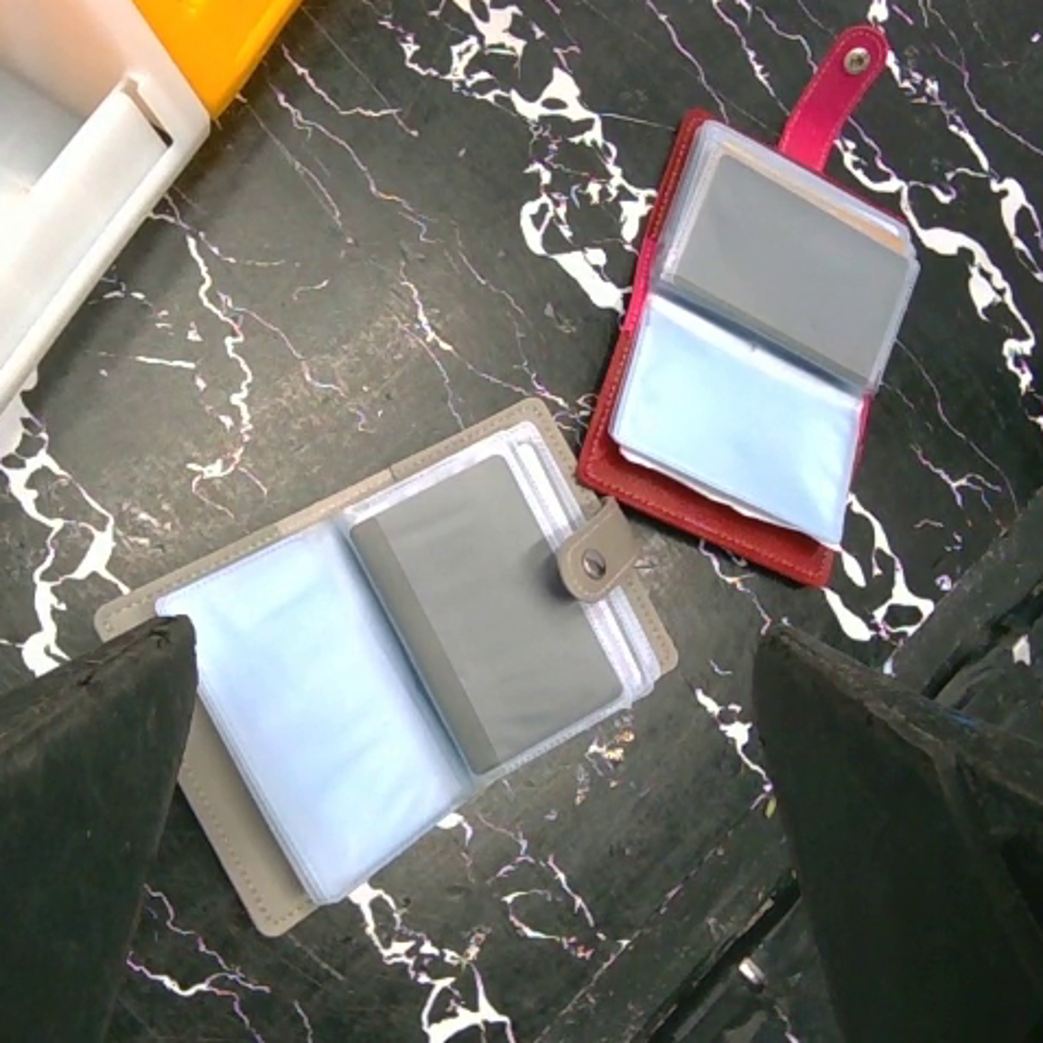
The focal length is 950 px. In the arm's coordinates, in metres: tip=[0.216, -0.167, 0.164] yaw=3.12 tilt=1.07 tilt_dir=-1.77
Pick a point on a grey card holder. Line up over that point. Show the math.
Grey card holder: pixel (298, 716)
Going straight down, the gripper lands at: (334, 661)
Error right in the picture ~ -0.010 m
Error up in the picture ~ -0.015 m
Picture right, in the arm's axes = (cos(yaw), sin(yaw)) = (cos(3.12), sin(3.12)) = (-1.000, 0.022)
Picture up, in the arm's axes = (-sin(yaw), cos(yaw)) = (-0.022, -1.000)
Move = error right * picture right + error up * picture up = -0.010 * (-1.000, 0.022) + (-0.015) * (-0.022, -1.000) = (0.010, 0.015) m
Target = tip + move = (0.216, -0.167) + (0.010, 0.015) = (0.226, -0.152) m
Distance to move = sqrt(0.010**2 + 0.015**2) = 0.018 m
Lined up before the move (within 0.02 m)? 0.018 < 0.02, so yes
